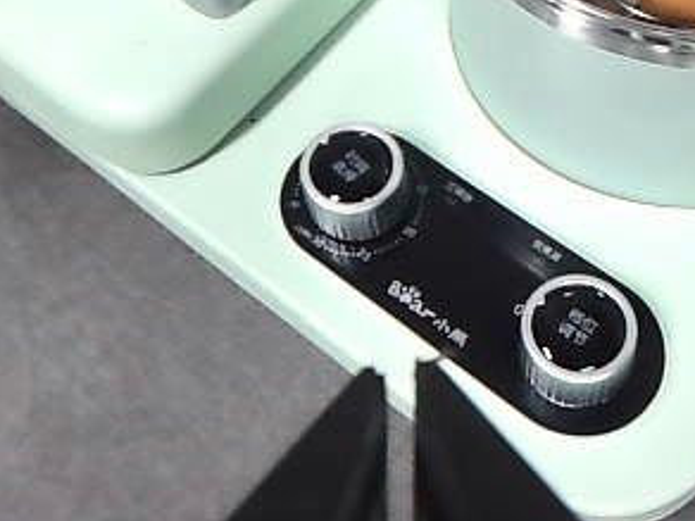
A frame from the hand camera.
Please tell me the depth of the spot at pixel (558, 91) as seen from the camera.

300 millimeters

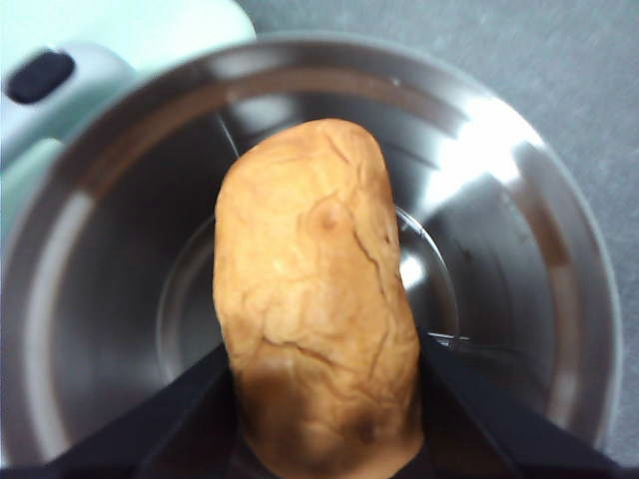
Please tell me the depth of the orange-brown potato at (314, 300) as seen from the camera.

96 millimeters

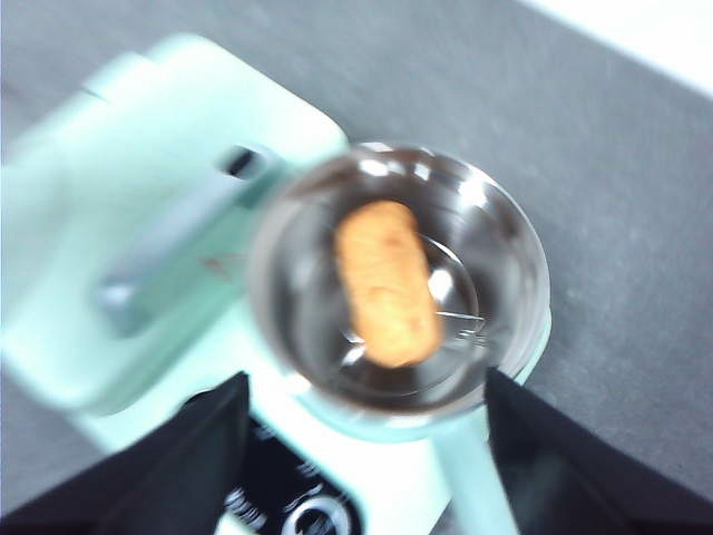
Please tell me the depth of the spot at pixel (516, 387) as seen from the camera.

109 millimeters

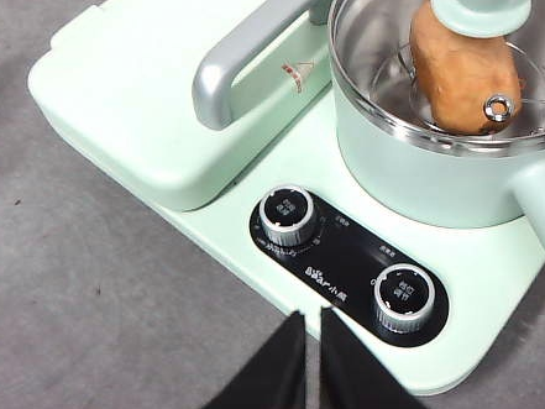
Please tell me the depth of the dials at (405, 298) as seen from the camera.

297 millimeters

